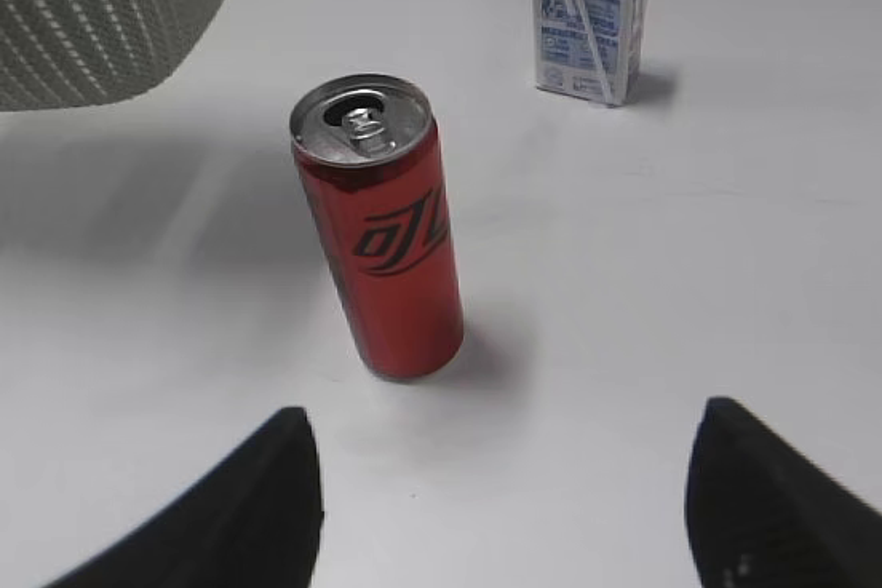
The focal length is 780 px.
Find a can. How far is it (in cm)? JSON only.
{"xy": [363, 128], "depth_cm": 28.8}
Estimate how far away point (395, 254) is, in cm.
31.7
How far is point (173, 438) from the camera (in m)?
0.37
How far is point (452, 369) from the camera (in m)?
0.39
